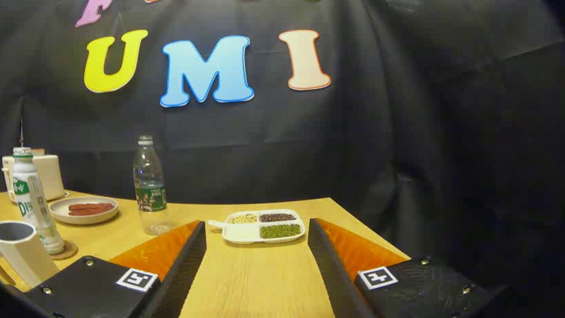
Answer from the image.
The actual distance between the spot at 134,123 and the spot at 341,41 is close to 79.9 cm.
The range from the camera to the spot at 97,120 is 59.9 cm.
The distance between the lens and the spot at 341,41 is 67.9 cm.
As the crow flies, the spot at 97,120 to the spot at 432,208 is 120.2 cm.
